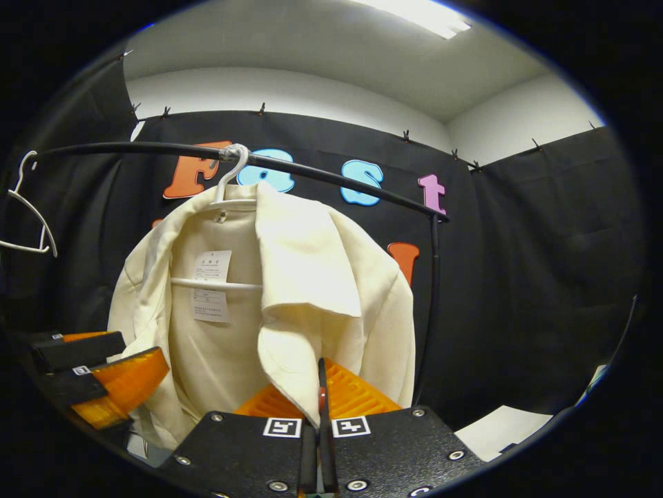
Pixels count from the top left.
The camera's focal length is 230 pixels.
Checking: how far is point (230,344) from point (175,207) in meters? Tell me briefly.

The distance is about 0.817 m.

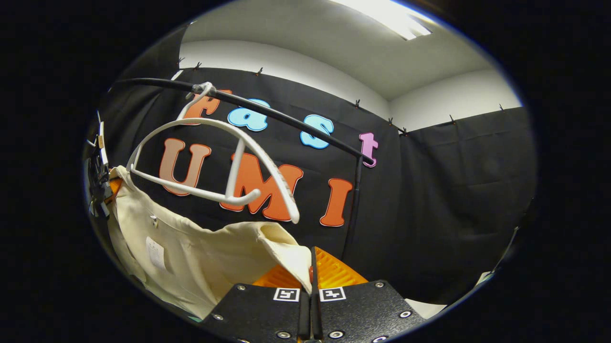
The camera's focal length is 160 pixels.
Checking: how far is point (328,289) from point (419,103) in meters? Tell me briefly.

The distance is about 2.382 m.

